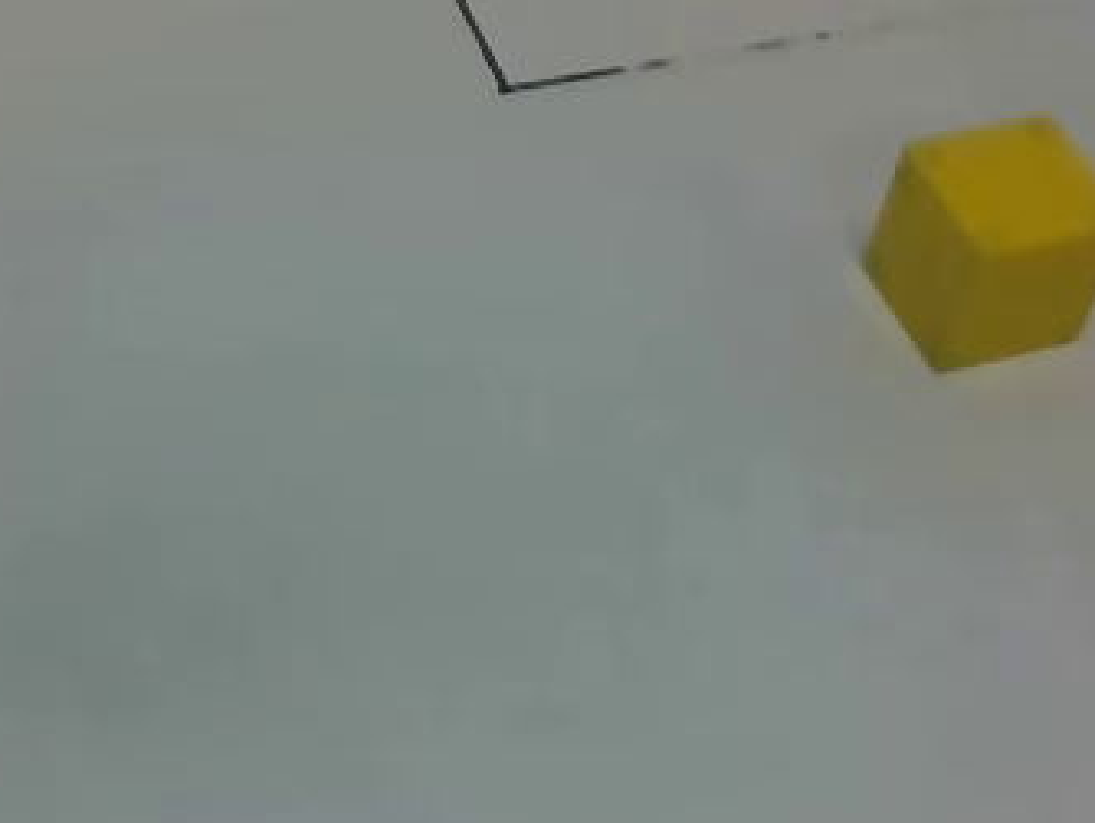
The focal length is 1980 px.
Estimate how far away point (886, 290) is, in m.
0.484
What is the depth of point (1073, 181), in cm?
46.1
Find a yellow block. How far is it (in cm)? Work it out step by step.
Position in the image: (998, 240)
Edge pixels: (970, 129), (1022, 353)
Size in the image = √((1022 - 970)² + (353 - 129)²) = 230 px
Actual size ≈ 5.4 cm
Distance from the camera = focal length · actual size / size in the image = 1980 · 5.4 / 230 = 46.5 cm
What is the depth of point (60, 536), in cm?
43.2
